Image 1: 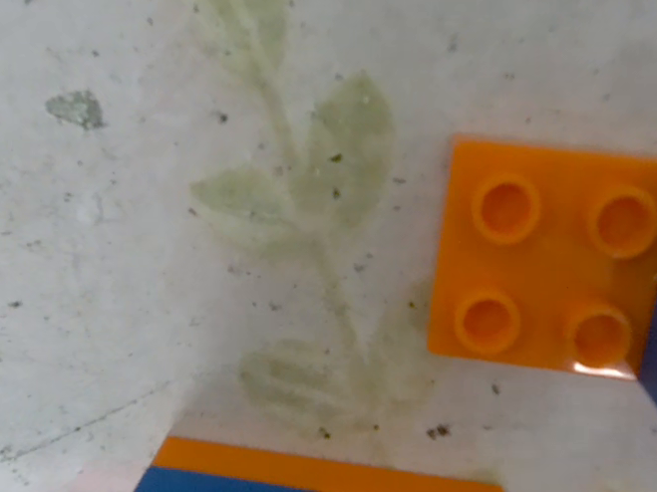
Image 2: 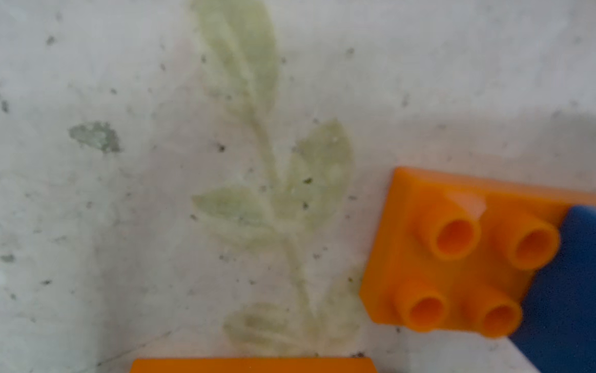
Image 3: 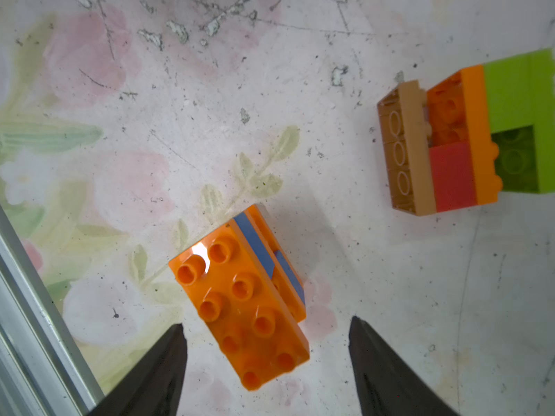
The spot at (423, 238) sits 6.2 inches from the camera.
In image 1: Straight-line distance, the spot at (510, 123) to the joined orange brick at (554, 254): 0.8 inches.
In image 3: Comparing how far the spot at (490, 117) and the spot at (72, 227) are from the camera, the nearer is the spot at (490, 117).
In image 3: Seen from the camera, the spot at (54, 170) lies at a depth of 6.6 inches.
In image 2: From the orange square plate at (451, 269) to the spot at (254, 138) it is 1.9 inches.
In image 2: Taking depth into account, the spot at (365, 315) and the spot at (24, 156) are 3.4 inches apart.
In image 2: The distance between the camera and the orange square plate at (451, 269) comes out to 2.9 inches.
